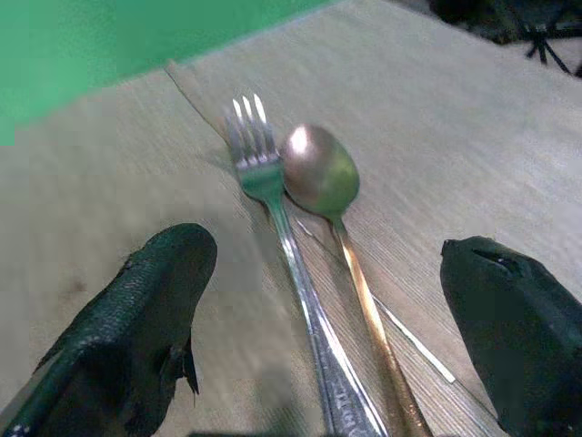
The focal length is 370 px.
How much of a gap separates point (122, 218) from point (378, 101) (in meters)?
0.184

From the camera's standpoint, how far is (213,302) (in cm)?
17.4

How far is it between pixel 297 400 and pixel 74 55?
238 mm

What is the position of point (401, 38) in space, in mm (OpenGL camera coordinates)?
(89, 148, -305)

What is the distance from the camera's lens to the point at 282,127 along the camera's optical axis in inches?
9.76

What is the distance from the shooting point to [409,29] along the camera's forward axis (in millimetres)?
313

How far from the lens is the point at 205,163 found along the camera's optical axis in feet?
0.756

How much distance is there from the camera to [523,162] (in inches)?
8.58

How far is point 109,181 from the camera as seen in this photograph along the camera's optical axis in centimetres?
22.9

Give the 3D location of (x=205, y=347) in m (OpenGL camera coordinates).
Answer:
(-0.039, -0.057, -0.162)

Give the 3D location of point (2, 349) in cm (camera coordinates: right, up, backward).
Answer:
(-13.7, -6.1, -17.3)

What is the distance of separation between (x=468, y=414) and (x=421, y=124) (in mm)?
171

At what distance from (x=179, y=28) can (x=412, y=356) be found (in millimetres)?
251

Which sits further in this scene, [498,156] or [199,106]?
[199,106]

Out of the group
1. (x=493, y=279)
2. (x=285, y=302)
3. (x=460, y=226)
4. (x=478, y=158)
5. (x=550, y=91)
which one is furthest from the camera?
(x=550, y=91)

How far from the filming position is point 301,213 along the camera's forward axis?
197 millimetres

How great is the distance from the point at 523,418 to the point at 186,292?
0.071 m

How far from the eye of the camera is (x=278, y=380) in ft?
0.497

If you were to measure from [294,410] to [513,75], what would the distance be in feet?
0.880

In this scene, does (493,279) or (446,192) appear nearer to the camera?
(493,279)

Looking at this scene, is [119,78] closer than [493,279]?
No

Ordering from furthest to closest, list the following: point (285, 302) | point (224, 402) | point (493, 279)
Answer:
point (285, 302), point (224, 402), point (493, 279)

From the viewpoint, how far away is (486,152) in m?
0.225
